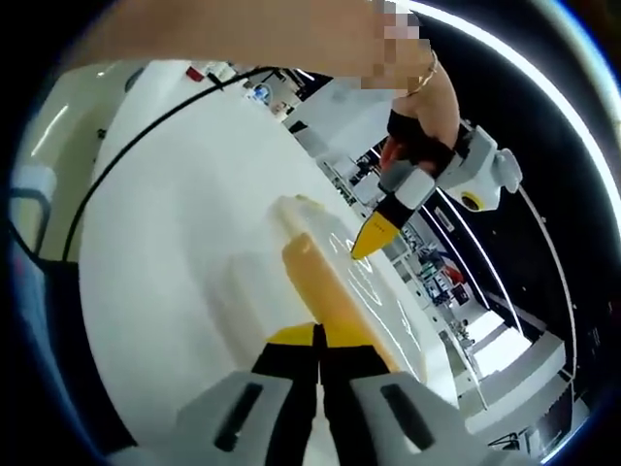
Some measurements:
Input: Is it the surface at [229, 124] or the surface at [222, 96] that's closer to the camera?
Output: the surface at [229, 124]
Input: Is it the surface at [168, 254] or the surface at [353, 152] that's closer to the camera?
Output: the surface at [168, 254]
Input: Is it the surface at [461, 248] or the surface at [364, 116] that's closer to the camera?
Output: the surface at [364, 116]
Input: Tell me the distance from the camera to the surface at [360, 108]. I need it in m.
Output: ~2.71 meters
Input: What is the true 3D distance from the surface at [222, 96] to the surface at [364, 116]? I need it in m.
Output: ~2.76 meters
